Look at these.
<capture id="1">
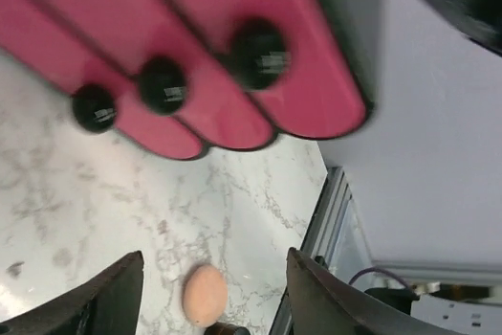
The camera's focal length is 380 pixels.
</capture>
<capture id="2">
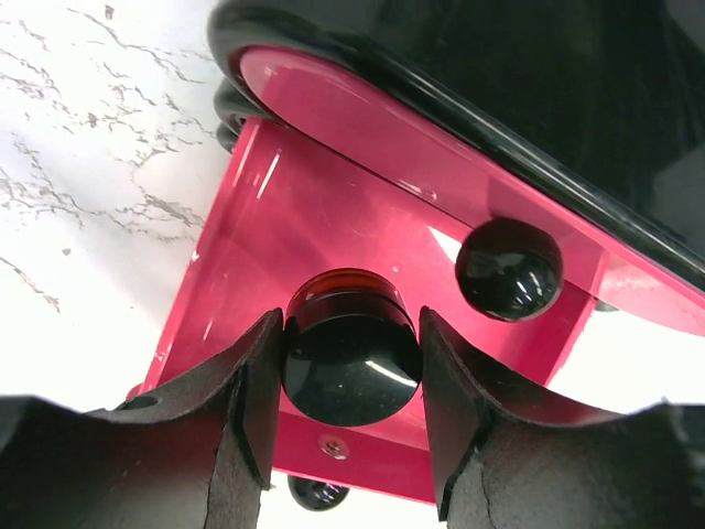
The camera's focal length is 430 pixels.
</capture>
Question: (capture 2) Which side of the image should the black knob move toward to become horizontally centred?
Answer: left

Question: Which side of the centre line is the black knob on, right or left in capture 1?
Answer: left

